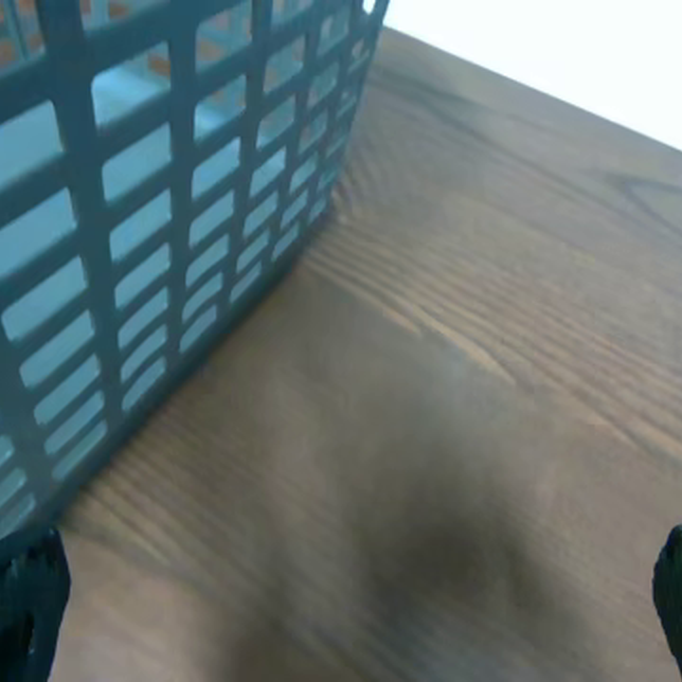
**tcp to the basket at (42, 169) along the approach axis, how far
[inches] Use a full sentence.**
The forward offset of the basket at (42, 169) from the gripper's fingertips along the approach axis is 2.5 in.

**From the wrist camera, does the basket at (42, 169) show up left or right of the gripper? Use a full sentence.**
With respect to the fingers, the basket at (42, 169) is located on the left.

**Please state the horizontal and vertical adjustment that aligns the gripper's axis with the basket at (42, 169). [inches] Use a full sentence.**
Aligning the claw with the basket at (42, 169) in gripper coordinates takes 2.7 in to the left and 1.9 in up.

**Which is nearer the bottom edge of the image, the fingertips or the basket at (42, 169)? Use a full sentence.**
The fingertips are nearer the bottom of the image than the basket at (42, 169).

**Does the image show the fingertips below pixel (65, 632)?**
No.

